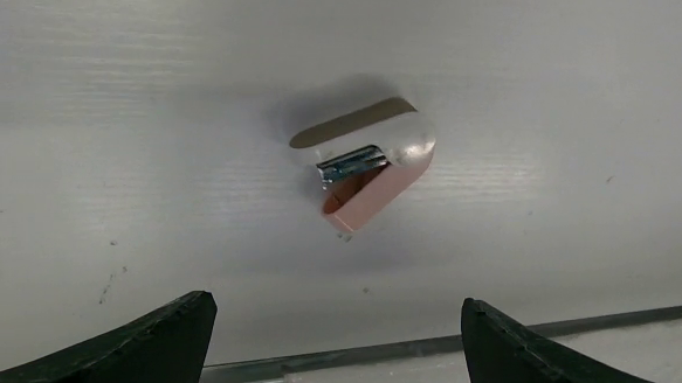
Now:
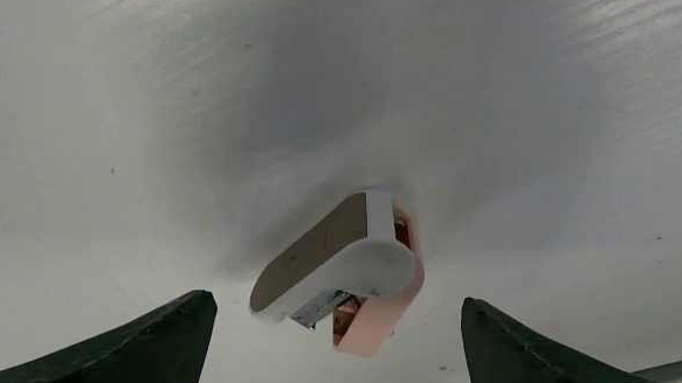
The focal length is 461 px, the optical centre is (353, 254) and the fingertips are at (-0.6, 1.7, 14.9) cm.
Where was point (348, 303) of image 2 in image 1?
[375, 163]
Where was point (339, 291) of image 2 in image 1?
[379, 149]
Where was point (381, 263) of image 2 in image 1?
[417, 136]
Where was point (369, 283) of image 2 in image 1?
[400, 150]
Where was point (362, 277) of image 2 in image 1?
[398, 143]
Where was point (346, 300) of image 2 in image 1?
[376, 160]
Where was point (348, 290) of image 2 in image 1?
[384, 151]
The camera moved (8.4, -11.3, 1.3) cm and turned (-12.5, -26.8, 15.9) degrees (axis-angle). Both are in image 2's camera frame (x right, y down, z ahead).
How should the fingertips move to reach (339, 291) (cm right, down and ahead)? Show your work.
Match in image 1: (379, 149)
Lens distortion: small
With the camera's turn undone = (379, 149) rotated by (12.5, 26.8, -15.9) degrees = (574, -27)
Shift in y = -27 - 291 = -318 px
Pixels from centre = -27 - 254 = -281 px
Depth = (focal length * move down - pixels from centre * move ahead) / shift = (461 * (-11.3) - (-281) * 1.3) / (-318) = (-5209.3 - (-365.3)) / (-318) = -4844 / (-318) = 15.2 cm
Right of the camera = (x - centre x) * depth / focal length = (339 - 353) * 15.2 / 461 = -0.5 cm
Down from the camera = (y - centre y) * depth / focal length = (291 - 254) * 15.2 / 461 = 1.2 cm
From the fingertips = (right, down, depth) - fingertips = (-0.5, 1.2, 15.2) - (-0.6, 1.7, 14.9) = (0.1, -0.5, 0.3) cm
Would closing now pinch that exact spot? maybe
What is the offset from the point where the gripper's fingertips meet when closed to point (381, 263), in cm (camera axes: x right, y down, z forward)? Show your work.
Match in image 1: (417, 136)
Lens distortion: small
With the camera's turn undone = (417, 136) rotated by (12.5, 26.8, -15.9) degrees = (624, -69)
Shift in y = -69 - 263 = -332 px
Pixels from centre = -69 - 254 = -323 px
Depth = (focal length * move down - pixels from centre * move ahead) / shift = (461 * (-11.3) - (-323) * 1.3) / (-332) = (-5209.3 - (-419.9)) / (-332) = -4789.4 / (-332) = 14.4 cm
Right of the camera = (x - centre x) * depth / focal length = (381 - 353) * 14.4 / 461 = 0.9 cm
Down from the camera = (y - centre y) * depth / focal length = (263 - 254) * 14.4 / 461 = 0.3 cm
From the fingertips = (right, down, depth) - fingertips = (0.9, 0.3, 14.4) - (-0.6, 1.7, 14.9) = (1.5, -1.4, -0.5) cm
Would closing now pinch that exact spot? maybe
